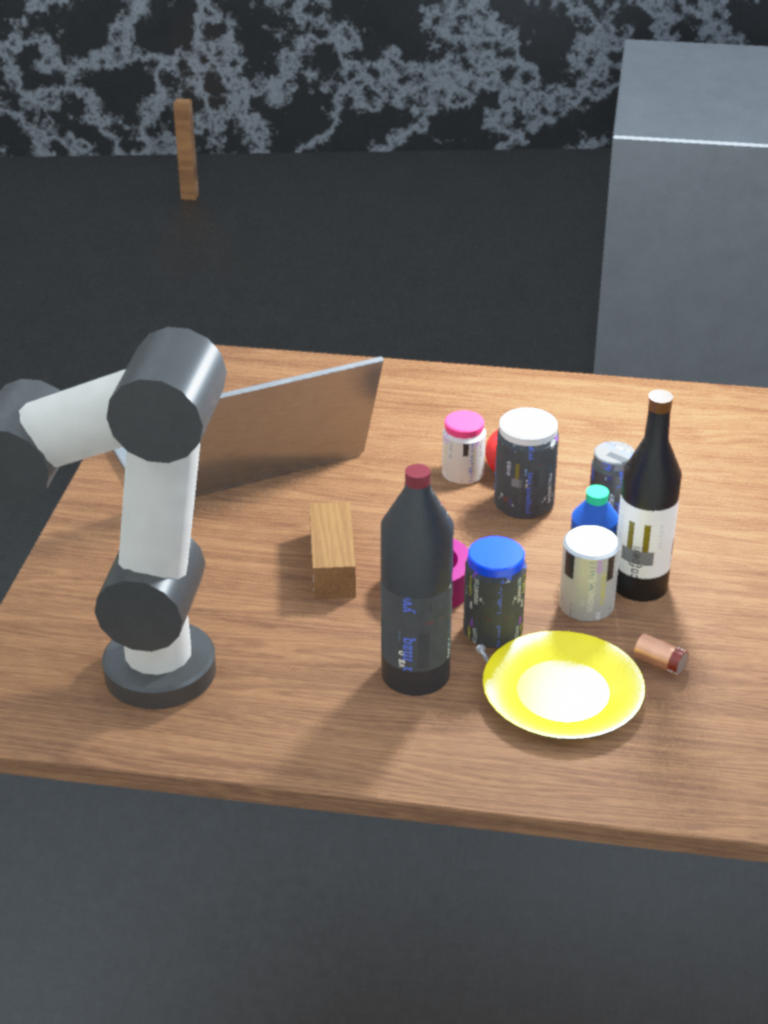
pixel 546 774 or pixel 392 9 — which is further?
pixel 392 9

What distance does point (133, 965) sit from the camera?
2723 millimetres

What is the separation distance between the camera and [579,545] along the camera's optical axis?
2109 millimetres

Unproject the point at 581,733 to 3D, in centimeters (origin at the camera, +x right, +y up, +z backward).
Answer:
(23.8, -26.7, -195.6)

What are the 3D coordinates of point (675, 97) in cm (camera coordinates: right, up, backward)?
(62.2, 88.4, -345.5)

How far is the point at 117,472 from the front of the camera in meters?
2.45

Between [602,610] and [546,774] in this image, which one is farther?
[602,610]

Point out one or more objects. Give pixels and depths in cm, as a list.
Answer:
- bottle (649,508): 210.0 cm

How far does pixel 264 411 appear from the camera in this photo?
2292 mm

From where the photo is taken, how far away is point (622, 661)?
6.777 ft

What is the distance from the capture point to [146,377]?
1750 mm

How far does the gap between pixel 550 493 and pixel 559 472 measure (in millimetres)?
119

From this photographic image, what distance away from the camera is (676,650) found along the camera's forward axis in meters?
2.06

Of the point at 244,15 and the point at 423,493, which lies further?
the point at 244,15

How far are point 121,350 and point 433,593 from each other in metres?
2.65

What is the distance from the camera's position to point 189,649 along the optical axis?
2.04 metres

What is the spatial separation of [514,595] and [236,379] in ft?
2.64

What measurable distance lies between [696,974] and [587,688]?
90.1 centimetres
